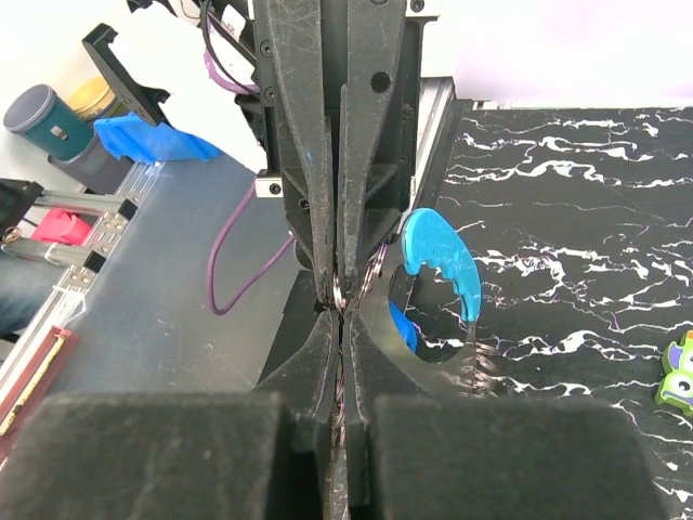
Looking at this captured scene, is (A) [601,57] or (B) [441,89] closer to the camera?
(A) [601,57]

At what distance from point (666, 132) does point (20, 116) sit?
86.27 inches

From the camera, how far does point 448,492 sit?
1.13 inches

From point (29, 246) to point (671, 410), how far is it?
97.4cm

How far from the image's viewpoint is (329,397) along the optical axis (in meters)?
0.08

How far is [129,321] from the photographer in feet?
2.08

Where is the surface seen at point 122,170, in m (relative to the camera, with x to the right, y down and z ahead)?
(-1.093, -0.457, 2.055)

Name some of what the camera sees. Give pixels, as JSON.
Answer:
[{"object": "keyring", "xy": [439, 265]}]

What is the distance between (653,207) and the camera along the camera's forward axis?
453 millimetres

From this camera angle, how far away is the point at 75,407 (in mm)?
33

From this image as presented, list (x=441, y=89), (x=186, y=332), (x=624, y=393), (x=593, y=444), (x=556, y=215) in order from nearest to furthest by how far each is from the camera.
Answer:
(x=593, y=444), (x=624, y=393), (x=556, y=215), (x=186, y=332), (x=441, y=89)

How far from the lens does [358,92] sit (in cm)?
15.6

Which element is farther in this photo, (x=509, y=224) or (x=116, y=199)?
(x=116, y=199)

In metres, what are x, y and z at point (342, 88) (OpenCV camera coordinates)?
(-0.002, -0.066, 0.158)

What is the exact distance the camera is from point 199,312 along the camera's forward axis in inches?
23.38

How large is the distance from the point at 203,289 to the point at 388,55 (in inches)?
20.53

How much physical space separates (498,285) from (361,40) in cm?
36.8

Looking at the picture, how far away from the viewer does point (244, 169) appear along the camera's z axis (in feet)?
2.35
